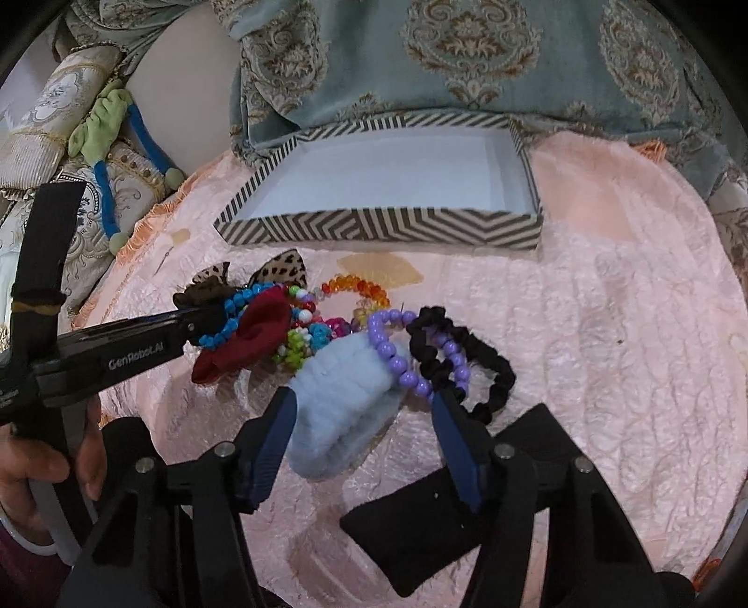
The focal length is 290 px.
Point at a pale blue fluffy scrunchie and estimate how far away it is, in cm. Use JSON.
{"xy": [346, 391], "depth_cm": 13.4}
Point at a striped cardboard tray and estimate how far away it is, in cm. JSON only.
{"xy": [403, 224], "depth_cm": 21.5}
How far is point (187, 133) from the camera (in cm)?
55.4
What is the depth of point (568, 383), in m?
0.13
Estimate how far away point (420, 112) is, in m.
0.34
